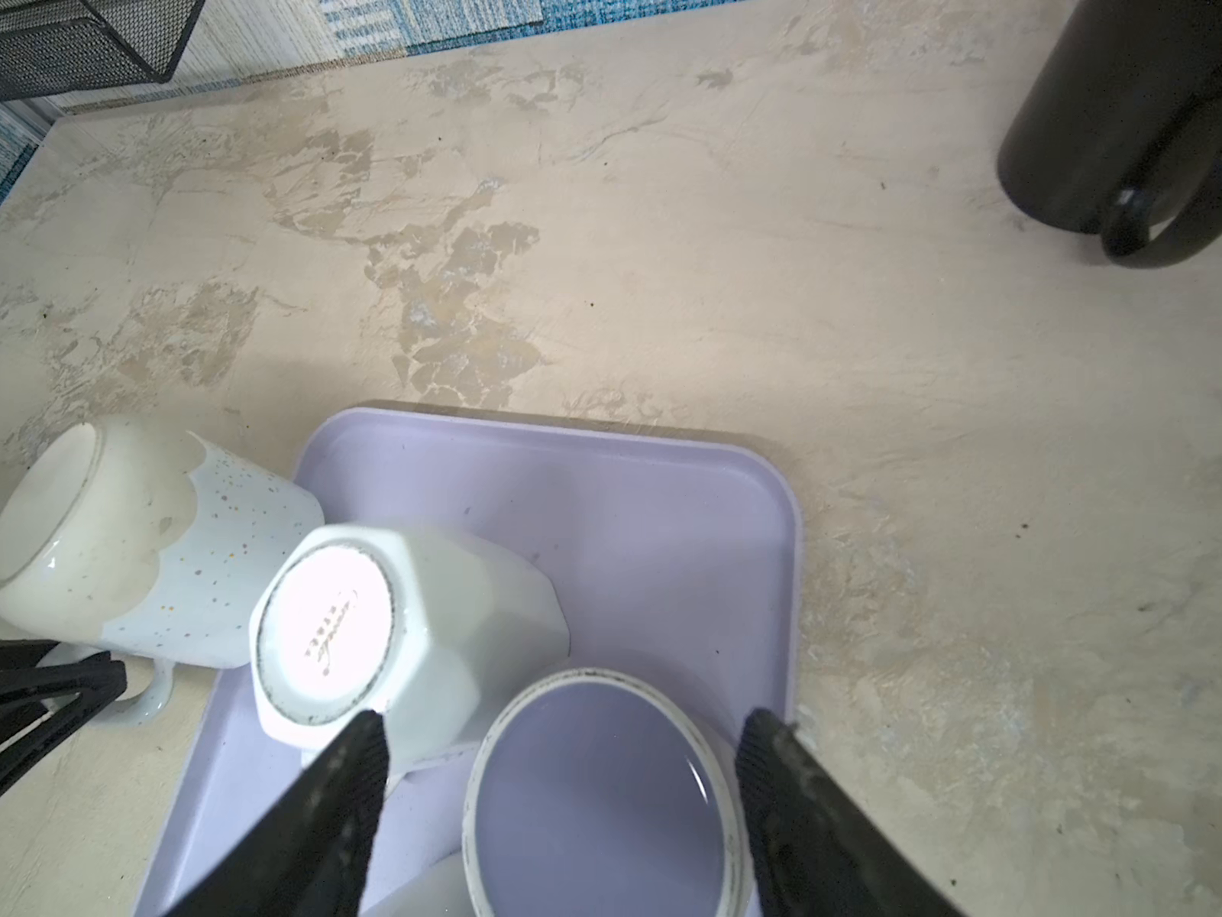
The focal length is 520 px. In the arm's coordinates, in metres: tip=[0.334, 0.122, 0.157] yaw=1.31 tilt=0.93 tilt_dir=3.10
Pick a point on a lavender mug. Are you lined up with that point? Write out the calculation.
Lavender mug: at (600, 801)
Where the gripper would land if it went straight down: (611, 733)
Error right in the image ≈ -0.003 m
Error up in the image ≈ -0.014 m
Image right, in the arm's axes = (cos(yaw), sin(yaw)) = (cos(1.31), sin(1.31)) = (0.258, 0.966)
Image up, in the arm's axes = (-sin(yaw), cos(yaw)) = (-0.966, 0.258)
Move = error right × image right + error up × image up = -0.003 × (0.258, 0.966) + (-0.014) × (-0.966, 0.258) = (0.013, -0.007) m
New position = tip + move = (0.334, 0.122) + (0.013, -0.007) = (0.347, 0.115) m
Distance to move = √(0.013² + (-0.007)²) = 0.015 m
Lined up (within 0.02 m)? 0.015 < 0.02, so yes
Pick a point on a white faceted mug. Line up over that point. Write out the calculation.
White faceted mug: at (394, 627)
Where the gripper would land if it went straight down: (611, 733)
Error right in the image ≈ -0.052 m
Error up in the image ≈ 0.025 m
Image right, in the arm's axes = (cos(yaw), sin(yaw)) = (cos(1.31), sin(1.31)) = (0.258, 0.966)
Image up, in the arm's axes = (-sin(yaw), cos(yaw)) = (-0.966, 0.258)
Move = error right × image right + error up × image up = -0.052 × (0.258, 0.966) + 0.025 × (-0.966, 0.258) = (-0.038, -0.044) m
New position = tip + move = (0.334, 0.122) + (-0.038, -0.044) = (0.296, 0.078) m
Distance to move = √((-0.038)² + (-0.044)²) = 0.058 m
Lined up already (within 0.02 m)? 0.058 ≥ 0.02, so no
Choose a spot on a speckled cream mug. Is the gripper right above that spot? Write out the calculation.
Speckled cream mug: at (156, 556)
Where the gripper would land if it went straight down: (611, 733)
Error right in the image ≈ -0.175 m
Error up in the image ≈ 0.057 m
Image right, in the arm's axes = (cos(yaw), sin(yaw)) = (cos(1.31), sin(1.31)) = (0.258, 0.966)
Image up, in the arm's axes = (-sin(yaw), cos(yaw)) = (-0.966, 0.258)
Move = error right × image right + error up × image up = -0.175 × (0.258, 0.966) + 0.057 × (-0.966, 0.258) = (-0.100, -0.154) m
New position = tip + move = (0.334, 0.122) + (-0.100, -0.154) = (0.234, -0.032) m
Distance to move = √((-0.100)² + (-0.154)²) = 0.184 m
Lined up (within 0.02 m)? 0.184 ≥ 0.02, so no
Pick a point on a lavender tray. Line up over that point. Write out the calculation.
Lavender tray: at (631, 509)
Where the gripper would land if it went straight down: (611, 733)
Error right in the image ≈ -0.001 m
Error up in the image ≈ 0.088 m
Image right, in the arm's axes = (cos(yaw), sin(yaw)) = (cos(1.31), sin(1.31)) = (0.258, 0.966)
Image up, in the arm's axes = (-sin(yaw), cos(yaw)) = (-0.966, 0.258)
Move = error right × image right + error up × image up = -0.001 × (0.258, 0.966) + 0.088 × (-0.966, 0.258) = (-0.085, 0.022) m
New position = tip + move = (0.334, 0.122) + (-0.085, 0.022) = (0.249, 0.144) m
Distance to move = √((-0.085)² + 0.022²) = 0.088 m
Lined up already (within 0.02 m)? 0.088 ≥ 0.02, so no
